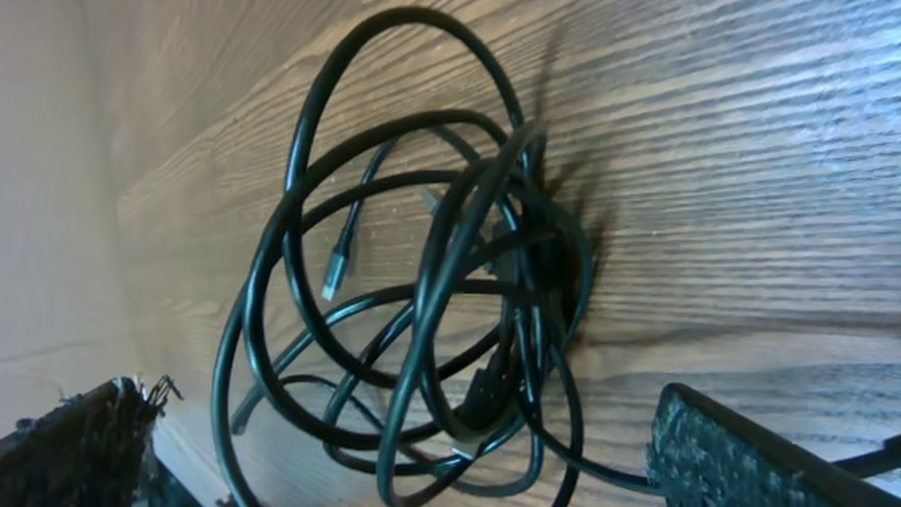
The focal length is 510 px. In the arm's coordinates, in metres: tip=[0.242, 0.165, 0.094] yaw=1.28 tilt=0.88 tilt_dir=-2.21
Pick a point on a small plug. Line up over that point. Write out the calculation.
Small plug: at (338, 259)
Where the gripper would land: (660, 294)
Error right in the picture ≈ -0.177 m
Error up in the picture ≈ -0.020 m (measured in the arm's xy plane; from this camera angle, the point appears above the landing spot)
Picture right, in the arm's axes = (cos(yaw), sin(yaw)) = (cos(1.28), sin(1.28)) = (0.287, 0.958)
Picture up, in the arm's axes = (-sin(yaw), cos(yaw)) = (-0.958, 0.287)
Move = error right · picture right + error up · picture up = -0.177 · (0.287, 0.958) + (-0.020) · (-0.958, 0.287) = (-0.032, -0.175) m
Target = tip + move = (0.242, 0.165) + (-0.032, -0.175) = (0.210, -0.010) m
Length of the move = √((-0.032)² + (-0.175)²) = 0.178 m
Already lined up (within 0.02 m)? 0.178 ≥ 0.02, so no
